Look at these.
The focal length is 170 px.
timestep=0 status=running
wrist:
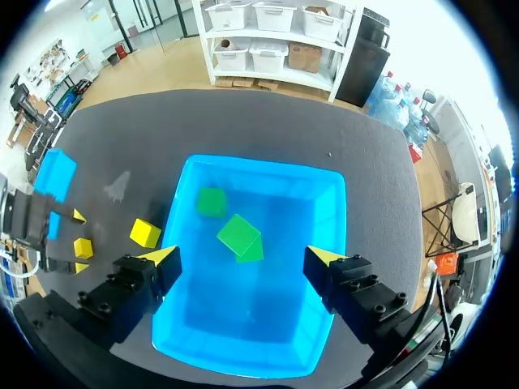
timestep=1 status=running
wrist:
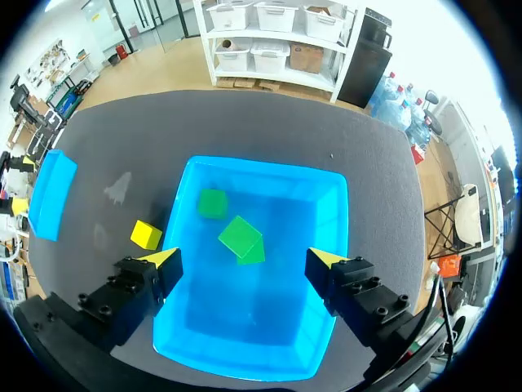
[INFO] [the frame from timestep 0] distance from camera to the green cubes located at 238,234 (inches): 5.9
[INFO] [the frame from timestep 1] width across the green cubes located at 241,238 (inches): 1.2
